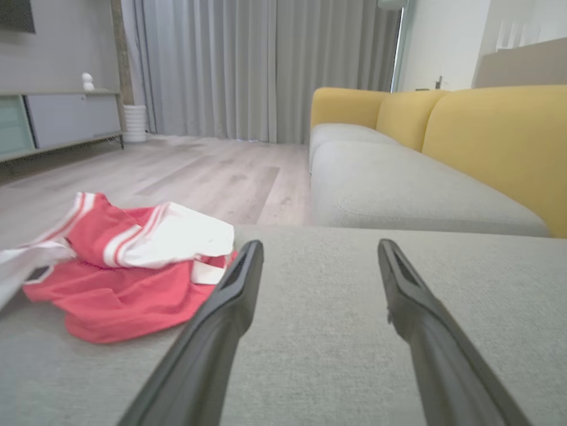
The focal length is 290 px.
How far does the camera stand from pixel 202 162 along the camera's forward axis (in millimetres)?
2531

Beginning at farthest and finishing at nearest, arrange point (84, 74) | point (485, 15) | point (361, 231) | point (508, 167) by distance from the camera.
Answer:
point (84, 74) → point (485, 15) → point (508, 167) → point (361, 231)

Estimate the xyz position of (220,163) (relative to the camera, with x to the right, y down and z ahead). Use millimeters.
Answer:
(-522, -411, 2521)

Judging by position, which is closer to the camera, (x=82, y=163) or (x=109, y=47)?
(x=82, y=163)

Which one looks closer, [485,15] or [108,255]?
[108,255]

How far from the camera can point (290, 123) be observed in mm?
3702

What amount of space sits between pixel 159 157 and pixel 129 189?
89.9 cm

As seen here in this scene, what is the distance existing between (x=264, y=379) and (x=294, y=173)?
7.141ft

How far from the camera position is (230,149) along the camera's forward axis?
10.231ft

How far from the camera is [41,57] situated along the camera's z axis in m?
2.339

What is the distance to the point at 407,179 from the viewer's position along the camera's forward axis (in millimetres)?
790

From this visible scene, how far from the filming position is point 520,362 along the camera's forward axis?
0.201 m

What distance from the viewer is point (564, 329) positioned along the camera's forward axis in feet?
0.751

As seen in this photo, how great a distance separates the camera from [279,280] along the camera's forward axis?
30.7 cm

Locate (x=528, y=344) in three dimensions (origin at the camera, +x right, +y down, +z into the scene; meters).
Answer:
(0.212, 0.114, 0.216)

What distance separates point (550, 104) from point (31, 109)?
2.566 m

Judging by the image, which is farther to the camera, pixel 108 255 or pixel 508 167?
pixel 508 167

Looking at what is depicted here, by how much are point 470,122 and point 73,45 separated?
314.2 centimetres

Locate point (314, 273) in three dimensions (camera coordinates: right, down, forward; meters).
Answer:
(0.035, 0.068, 0.319)

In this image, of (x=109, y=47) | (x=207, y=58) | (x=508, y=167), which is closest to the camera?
(x=508, y=167)

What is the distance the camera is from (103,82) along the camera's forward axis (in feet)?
9.960

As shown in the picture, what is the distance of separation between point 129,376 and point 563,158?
38.15 inches

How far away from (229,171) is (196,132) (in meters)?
1.854
